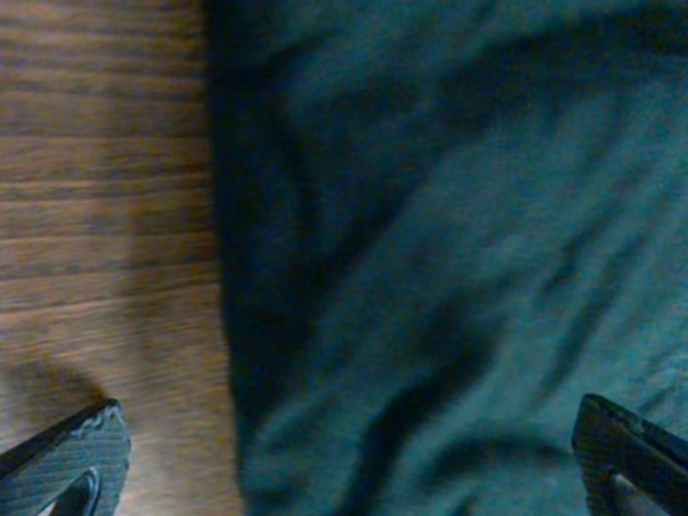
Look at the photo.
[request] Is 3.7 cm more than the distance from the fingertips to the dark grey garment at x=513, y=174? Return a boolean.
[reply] false
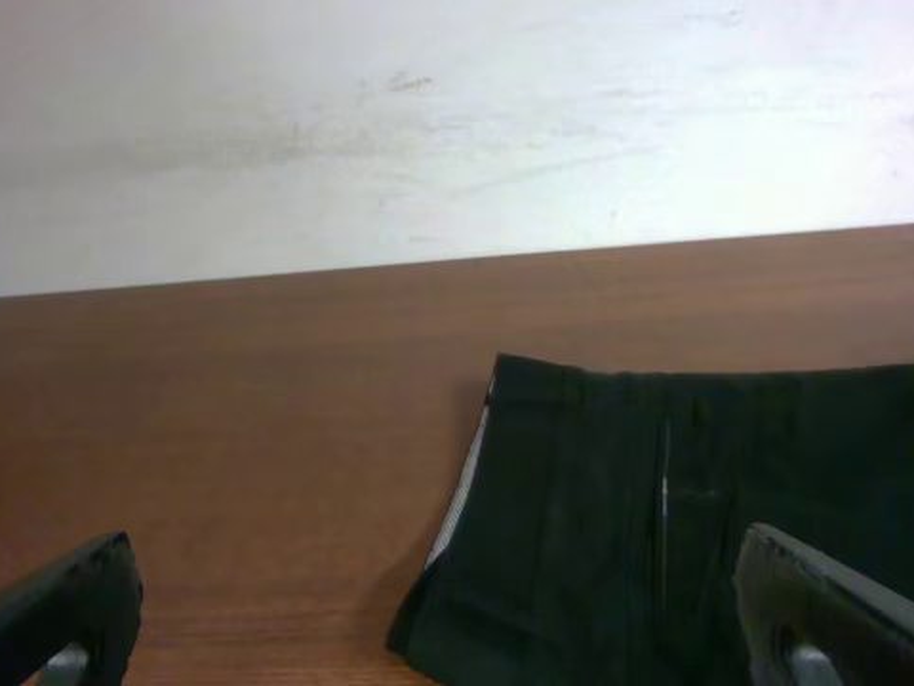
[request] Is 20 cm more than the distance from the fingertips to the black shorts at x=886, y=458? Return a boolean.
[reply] false
